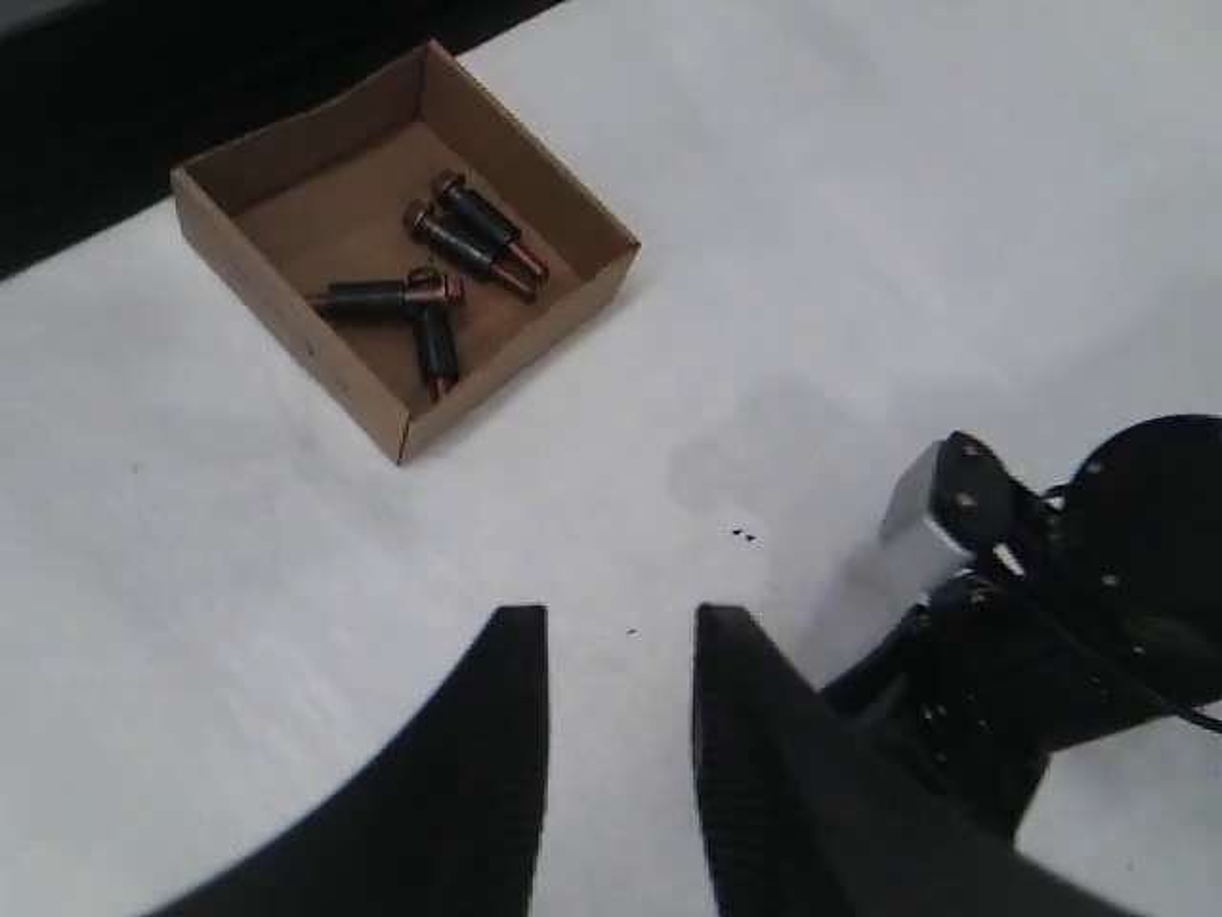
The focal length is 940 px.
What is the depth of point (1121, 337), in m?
0.594
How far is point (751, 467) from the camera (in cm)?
48.2
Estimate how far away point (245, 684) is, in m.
0.378
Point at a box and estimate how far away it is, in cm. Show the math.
Pixel: (501, 354)
Edge pixels: (296, 116), (528, 365)
Size in pixels = √((528 - 296)² + (365 - 116)²) = 340 px
Actual size ≈ 15.7 cm
Distance = focal length × actual size / size in pixels = 940 × 15.7 / 340 = 43.4 cm
